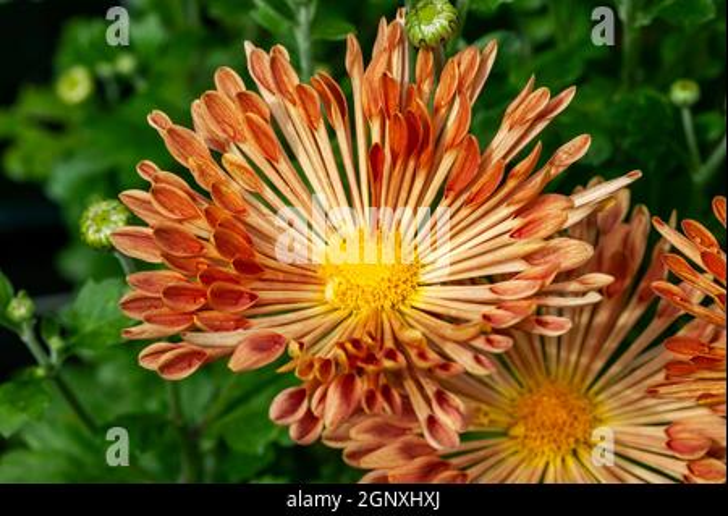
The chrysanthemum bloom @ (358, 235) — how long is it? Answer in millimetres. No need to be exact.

73 mm

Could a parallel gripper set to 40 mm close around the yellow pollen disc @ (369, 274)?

yes

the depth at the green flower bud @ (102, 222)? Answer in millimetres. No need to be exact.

277 mm

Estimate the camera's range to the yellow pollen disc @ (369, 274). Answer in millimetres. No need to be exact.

277 mm

